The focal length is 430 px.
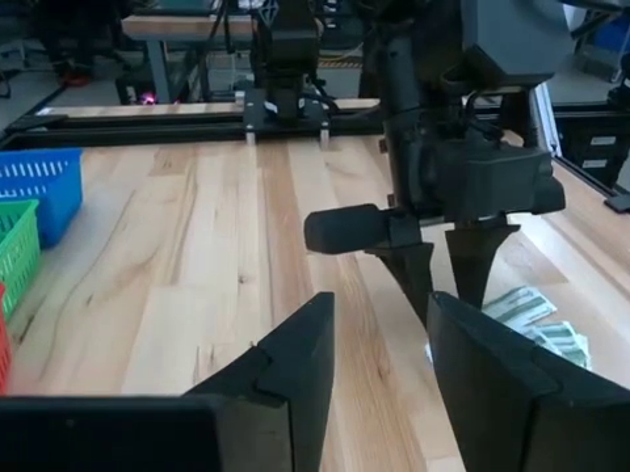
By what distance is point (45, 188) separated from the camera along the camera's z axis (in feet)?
1.510

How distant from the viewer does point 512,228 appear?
28.5cm

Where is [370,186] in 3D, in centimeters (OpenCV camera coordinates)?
(6.6, -5.8, 49.8)

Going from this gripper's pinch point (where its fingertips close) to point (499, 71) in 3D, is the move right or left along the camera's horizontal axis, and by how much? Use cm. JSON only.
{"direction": "right", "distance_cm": 7.2}

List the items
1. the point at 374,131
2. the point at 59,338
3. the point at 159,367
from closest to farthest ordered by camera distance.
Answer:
1. the point at 159,367
2. the point at 59,338
3. the point at 374,131

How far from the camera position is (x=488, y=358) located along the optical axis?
69mm

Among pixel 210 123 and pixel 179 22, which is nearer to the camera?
pixel 210 123

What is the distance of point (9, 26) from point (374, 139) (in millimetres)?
4122

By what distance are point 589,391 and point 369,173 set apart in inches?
19.07

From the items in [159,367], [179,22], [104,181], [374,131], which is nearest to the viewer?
[159,367]

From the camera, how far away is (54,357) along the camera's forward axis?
297 millimetres

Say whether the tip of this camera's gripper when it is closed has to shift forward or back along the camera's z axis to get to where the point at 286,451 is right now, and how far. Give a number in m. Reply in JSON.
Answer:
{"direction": "back", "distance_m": 0.052}

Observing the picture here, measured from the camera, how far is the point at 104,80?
12.239ft

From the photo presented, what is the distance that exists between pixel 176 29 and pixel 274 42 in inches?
50.56

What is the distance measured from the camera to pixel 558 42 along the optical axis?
20.6cm

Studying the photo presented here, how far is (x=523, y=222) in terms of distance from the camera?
430 mm

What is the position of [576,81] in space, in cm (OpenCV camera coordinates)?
(216.9, -127.8, 335.8)

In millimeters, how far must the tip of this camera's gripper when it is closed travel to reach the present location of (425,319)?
198

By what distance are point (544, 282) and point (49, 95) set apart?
159.03 inches

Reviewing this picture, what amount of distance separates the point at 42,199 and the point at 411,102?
313mm

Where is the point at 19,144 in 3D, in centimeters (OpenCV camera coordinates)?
(-38.8, -12.0, 58.4)

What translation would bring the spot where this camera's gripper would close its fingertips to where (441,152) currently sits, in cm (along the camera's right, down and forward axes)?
(5.9, -7.0, 14.5)

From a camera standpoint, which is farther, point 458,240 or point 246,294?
point 246,294

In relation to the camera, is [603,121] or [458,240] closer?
[458,240]

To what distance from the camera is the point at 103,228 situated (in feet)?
1.411

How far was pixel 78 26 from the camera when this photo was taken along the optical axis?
139.72 inches

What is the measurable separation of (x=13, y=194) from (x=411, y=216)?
1.383 ft
